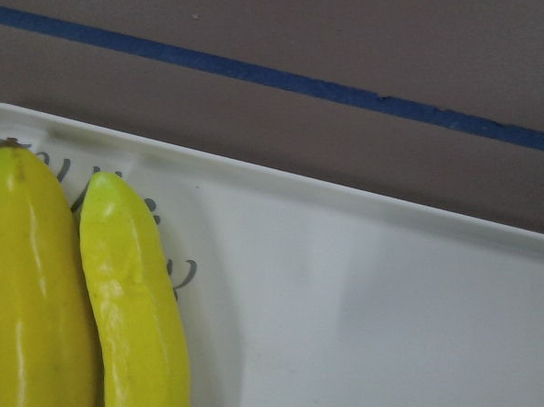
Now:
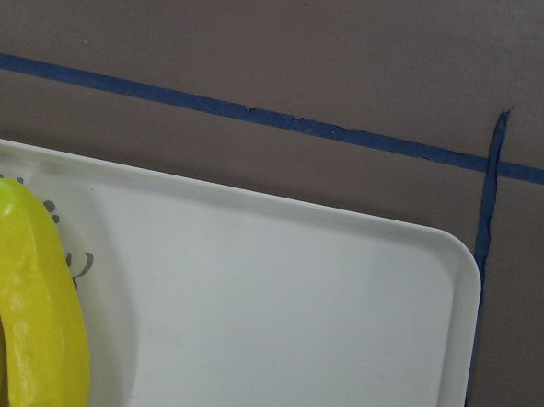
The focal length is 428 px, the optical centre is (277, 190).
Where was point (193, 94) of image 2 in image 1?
[316, 78]
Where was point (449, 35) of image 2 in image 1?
out of view
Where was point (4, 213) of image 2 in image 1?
[105, 213]
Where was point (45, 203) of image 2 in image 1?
[146, 201]
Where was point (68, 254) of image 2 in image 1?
[169, 260]
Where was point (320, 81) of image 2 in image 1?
[470, 65]
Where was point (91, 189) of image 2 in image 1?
[197, 187]
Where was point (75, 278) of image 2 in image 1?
[176, 289]
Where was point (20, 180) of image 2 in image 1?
[119, 174]
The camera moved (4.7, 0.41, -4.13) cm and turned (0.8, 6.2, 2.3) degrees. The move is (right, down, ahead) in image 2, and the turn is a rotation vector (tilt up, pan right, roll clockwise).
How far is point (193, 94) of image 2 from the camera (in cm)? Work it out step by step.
In image 1: (316, 78)
Lens distortion: small
Corrected for the turn = (316, 78) rotated by (-0.8, -6.2, -2.3) degrees = (265, 84)
Shift in x = 265 − 193 = 72 px
Pixels from centre = 265 − 277 = -12 px
Depth = (focal length × move right − pixels from centre × move ahead) ÷ shift = (428 × 4.7 − (-12) × (-4.13)) ÷ 72 = (2011.6 − 49.56) ÷ 72 = 1962.04 ÷ 72 = 27.3 cm
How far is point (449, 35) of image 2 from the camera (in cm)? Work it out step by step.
In image 1: out of view, so can't triangulate
Depth by eye ≈ 29.2 cm
